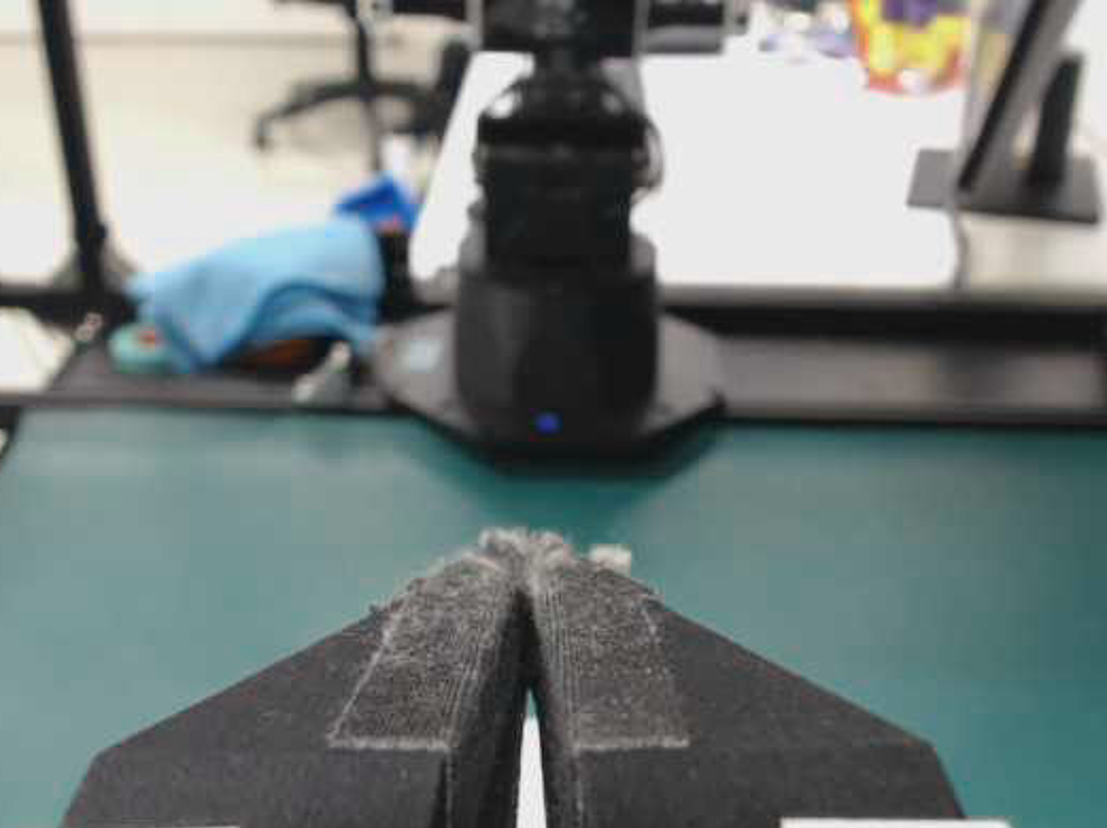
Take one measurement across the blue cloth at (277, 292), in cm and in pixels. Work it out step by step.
Actual span ≈ 16.3 cm
Edges: (138, 306), (383, 282)
Span in the image = sqrt((383 - 138)^2 + (306 - 282)^2) = 246 px
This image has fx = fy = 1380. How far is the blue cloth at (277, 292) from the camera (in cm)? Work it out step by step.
Depth = focal length * actual span / span in the image = 1380 * 16.3 / 246 = 91.4 cm
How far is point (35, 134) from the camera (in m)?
3.725
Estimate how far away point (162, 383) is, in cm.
87.3
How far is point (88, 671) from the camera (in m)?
0.618
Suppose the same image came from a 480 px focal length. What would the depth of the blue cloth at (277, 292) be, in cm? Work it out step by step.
Depth = focal length * actual span / span in the image = 480 * 16.3 / 246 = 31.8 cm
